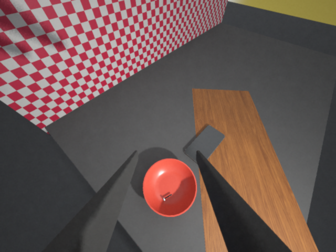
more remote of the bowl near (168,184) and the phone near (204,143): The phone.
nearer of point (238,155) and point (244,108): Point (238,155).
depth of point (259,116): 56.2 centimeters.
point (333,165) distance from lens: 107.2 centimeters.
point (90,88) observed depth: 57.0 centimeters.
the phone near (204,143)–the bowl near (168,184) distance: 19.0 centimeters.
